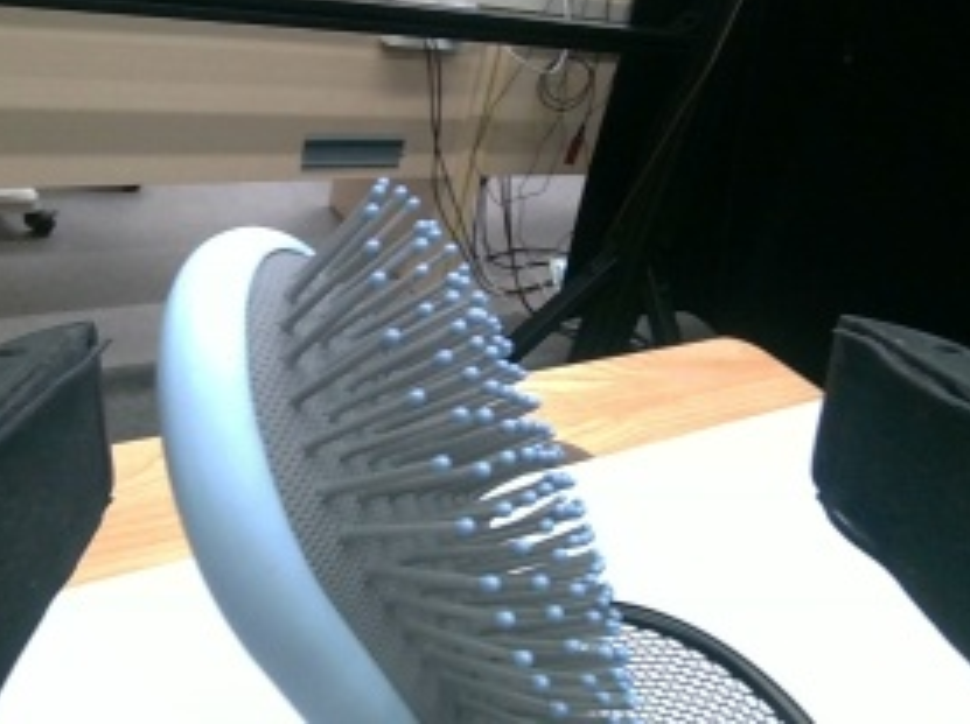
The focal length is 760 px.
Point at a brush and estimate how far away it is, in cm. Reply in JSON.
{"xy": [390, 533], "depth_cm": 8.6}
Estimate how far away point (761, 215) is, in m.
1.456
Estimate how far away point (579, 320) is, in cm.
154.1
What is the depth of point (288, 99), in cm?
135.2
